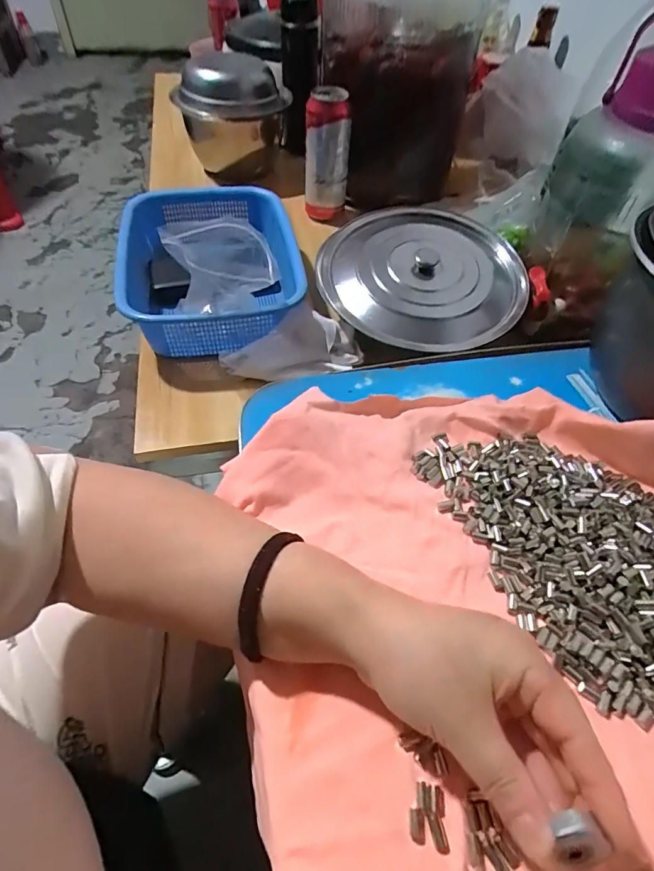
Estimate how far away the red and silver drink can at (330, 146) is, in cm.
68.8
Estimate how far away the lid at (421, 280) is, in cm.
51.1
